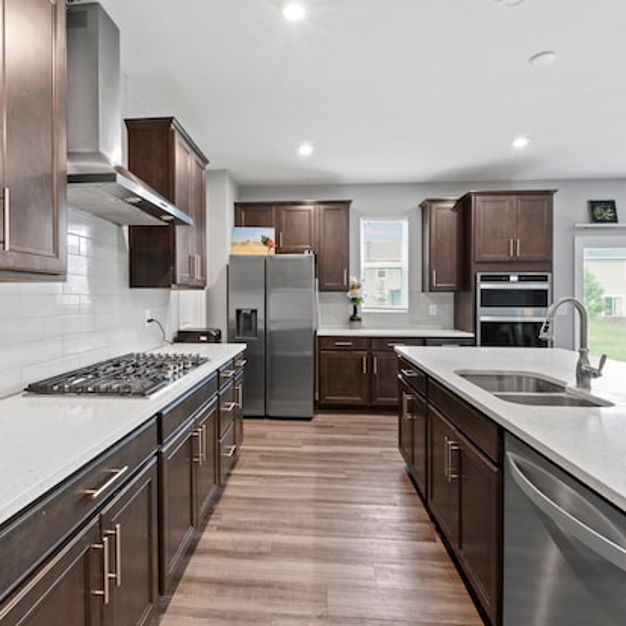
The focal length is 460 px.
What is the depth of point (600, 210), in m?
5.38
